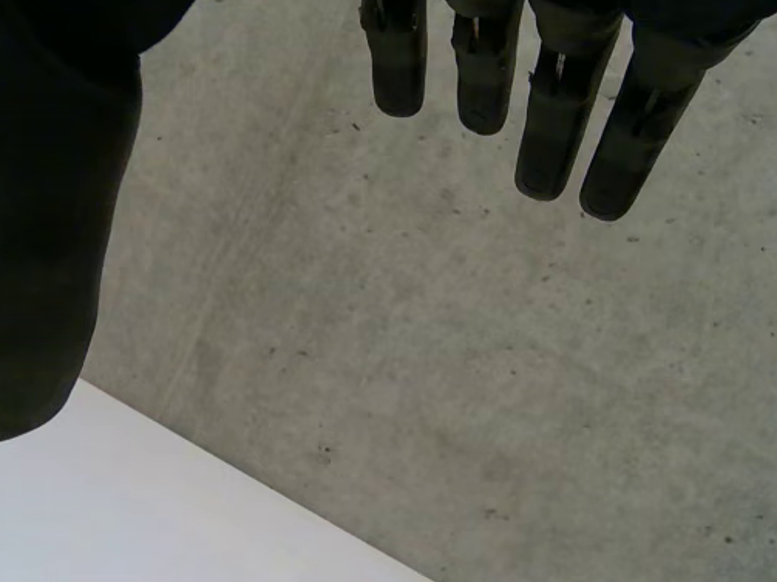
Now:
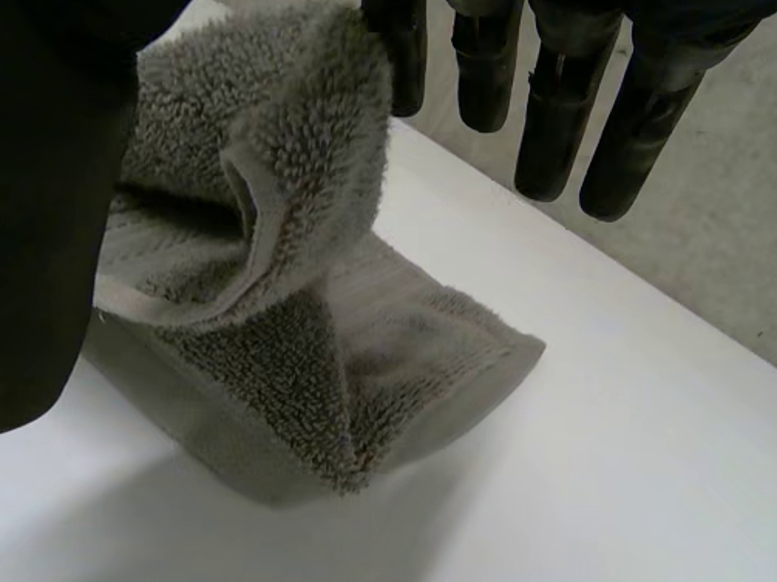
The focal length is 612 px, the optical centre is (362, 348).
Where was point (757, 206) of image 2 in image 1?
[419, 469]
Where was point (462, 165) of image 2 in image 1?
[185, 448]
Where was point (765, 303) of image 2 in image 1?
[441, 544]
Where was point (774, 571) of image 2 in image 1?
out of view
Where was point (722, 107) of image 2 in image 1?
[380, 397]
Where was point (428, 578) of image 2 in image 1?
out of view
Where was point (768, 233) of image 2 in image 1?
[431, 490]
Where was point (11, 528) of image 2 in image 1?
out of view
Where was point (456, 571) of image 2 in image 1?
out of view
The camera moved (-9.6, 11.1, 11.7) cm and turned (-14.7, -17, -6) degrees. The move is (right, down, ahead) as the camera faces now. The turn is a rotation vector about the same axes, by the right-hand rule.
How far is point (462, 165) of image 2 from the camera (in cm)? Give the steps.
Match in image 1: (185, 448)
Lens distortion: small
Corrected for the turn = (185, 448) rotated by (14.7, 17, 6) degrees = (372, 279)
Disparity in y = 279 - 165 = 114 px
Pixels from centre = 279 - 348 = -69 px
Depth = (focal length * move down - pixels from centre * move ahead) / disparity = (612 * 11.1 - (-69) * 11.7) / 114 = (6793.2 - (-807.3)) / 114 = 7600.5 / 114 = 66.7 cm
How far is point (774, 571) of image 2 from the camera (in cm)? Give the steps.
Match in image 1: out of view, so can't triangulate
Depth by eye ~ 38.7 cm
